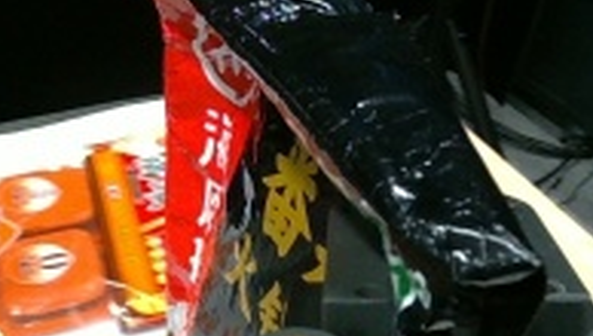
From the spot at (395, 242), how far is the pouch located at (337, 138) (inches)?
0.7 in
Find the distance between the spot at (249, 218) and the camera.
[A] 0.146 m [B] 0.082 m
A
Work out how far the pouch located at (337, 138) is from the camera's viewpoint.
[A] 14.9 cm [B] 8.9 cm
B
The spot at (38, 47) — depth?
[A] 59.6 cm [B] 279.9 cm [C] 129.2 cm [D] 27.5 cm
C
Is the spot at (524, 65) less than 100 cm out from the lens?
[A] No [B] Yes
A
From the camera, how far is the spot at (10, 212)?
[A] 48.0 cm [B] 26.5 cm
A
